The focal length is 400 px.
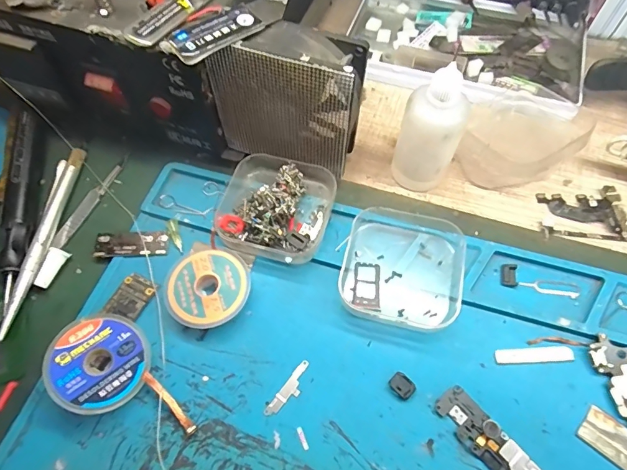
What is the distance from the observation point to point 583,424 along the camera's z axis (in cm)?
19.2

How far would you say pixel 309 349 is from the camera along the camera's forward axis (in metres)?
0.213

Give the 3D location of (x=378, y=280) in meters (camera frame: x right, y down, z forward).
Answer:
(0.036, 0.025, 0.223)

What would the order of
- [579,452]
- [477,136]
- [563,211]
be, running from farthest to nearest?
[477,136]
[563,211]
[579,452]

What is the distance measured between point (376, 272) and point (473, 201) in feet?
0.283

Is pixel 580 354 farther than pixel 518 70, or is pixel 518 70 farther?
pixel 518 70

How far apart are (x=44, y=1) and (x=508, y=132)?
0.288 meters

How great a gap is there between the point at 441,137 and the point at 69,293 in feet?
0.749

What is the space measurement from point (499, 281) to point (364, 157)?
4.64 inches

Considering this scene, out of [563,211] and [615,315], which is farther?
[563,211]

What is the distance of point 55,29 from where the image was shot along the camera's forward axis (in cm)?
21.4

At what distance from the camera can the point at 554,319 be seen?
21.3cm

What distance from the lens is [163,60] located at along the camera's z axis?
0.202 metres

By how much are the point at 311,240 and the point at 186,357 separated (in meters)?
0.093

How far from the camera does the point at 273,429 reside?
7.69 inches

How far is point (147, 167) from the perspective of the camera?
27.4 cm

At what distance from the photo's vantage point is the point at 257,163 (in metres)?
0.257

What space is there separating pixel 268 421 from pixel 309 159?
0.149m

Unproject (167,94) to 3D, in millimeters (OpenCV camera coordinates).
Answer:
(-82, -79, 226)

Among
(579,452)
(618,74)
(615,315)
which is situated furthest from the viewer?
(618,74)

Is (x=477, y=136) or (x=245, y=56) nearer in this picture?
(x=245, y=56)

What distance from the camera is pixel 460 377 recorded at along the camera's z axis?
0.204 m

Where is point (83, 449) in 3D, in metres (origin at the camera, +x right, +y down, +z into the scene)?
(-0.110, 0.103, 0.193)
